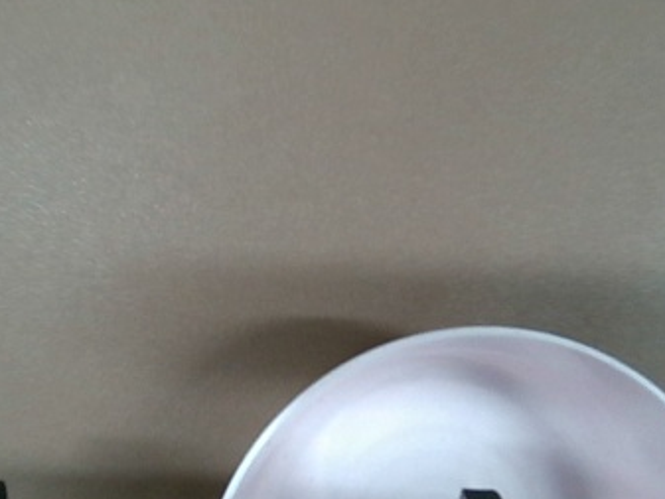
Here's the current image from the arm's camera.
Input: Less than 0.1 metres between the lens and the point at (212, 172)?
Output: No
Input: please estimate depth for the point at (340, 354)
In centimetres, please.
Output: 20
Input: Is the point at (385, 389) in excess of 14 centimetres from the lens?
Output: Yes
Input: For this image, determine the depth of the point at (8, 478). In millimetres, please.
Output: 191
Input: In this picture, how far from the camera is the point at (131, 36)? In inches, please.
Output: 8
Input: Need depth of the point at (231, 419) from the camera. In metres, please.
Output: 0.20
